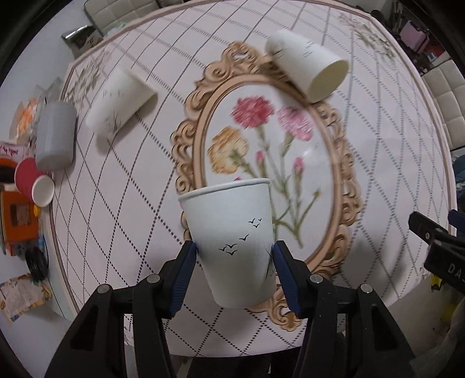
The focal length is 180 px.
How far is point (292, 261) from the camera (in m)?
0.088
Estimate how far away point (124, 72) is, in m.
0.137
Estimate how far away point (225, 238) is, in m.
0.101
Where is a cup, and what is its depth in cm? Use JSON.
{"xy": [228, 217], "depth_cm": 10.0}
